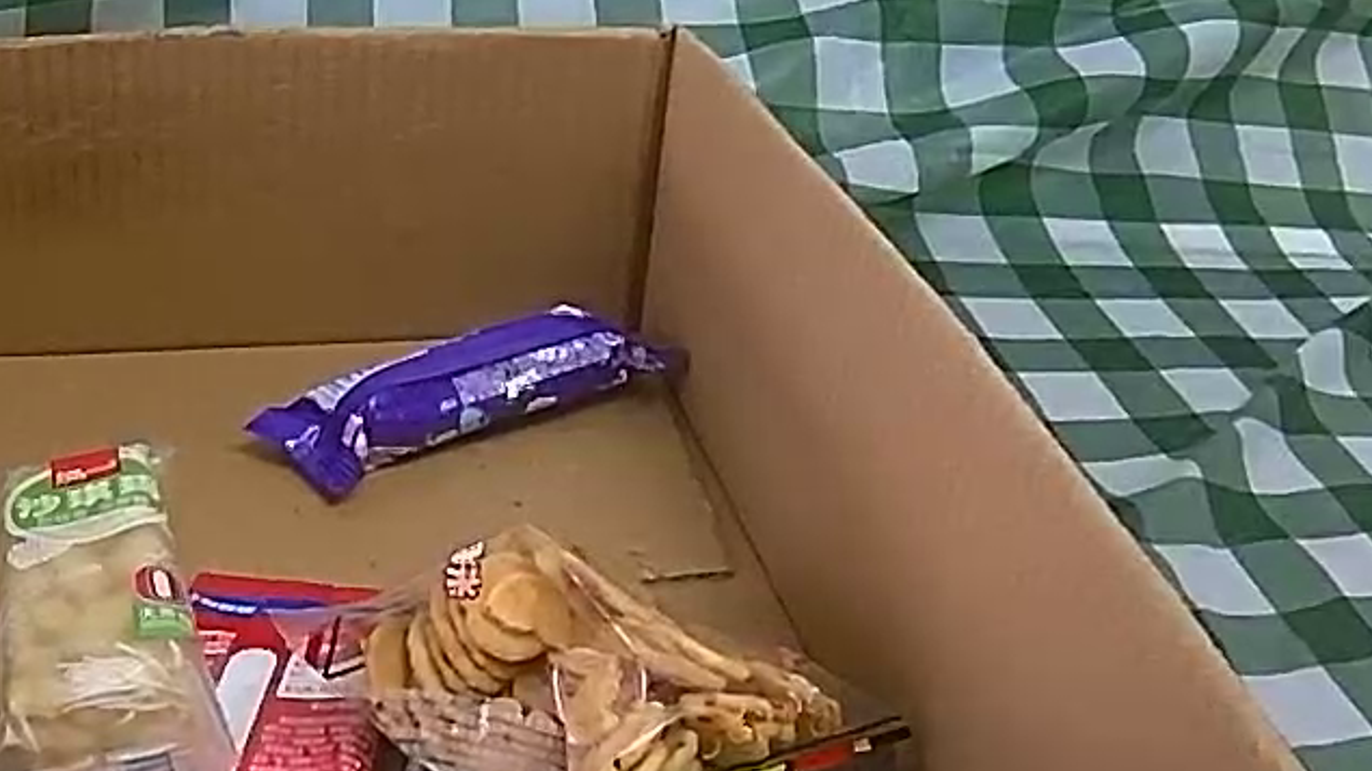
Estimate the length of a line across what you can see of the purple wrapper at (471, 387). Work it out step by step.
Real size ≈ 10.8 cm
Endpoints: (279, 460), (627, 330)
Size in pixels = √((627 − 279)² + (460 − 330)²) = 371 px
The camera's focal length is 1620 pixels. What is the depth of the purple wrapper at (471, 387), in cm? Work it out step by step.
Distance from the camera = focal length × real size / size in pixels = 1620 × 10.8 / 371 = 47.2 cm
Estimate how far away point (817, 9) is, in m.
0.671
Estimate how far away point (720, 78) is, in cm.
42.9
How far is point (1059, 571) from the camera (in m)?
0.261
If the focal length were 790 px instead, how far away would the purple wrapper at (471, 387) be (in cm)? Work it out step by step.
Distance from the camera = focal length × real size / size in pixels = 790 × 10.8 / 371 = 23.0 cm
